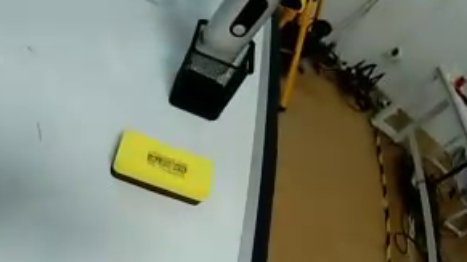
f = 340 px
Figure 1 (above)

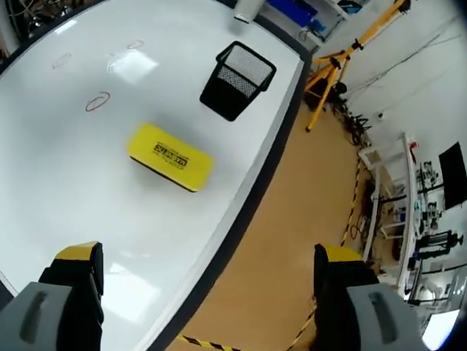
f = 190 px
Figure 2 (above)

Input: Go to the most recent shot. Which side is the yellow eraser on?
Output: Left
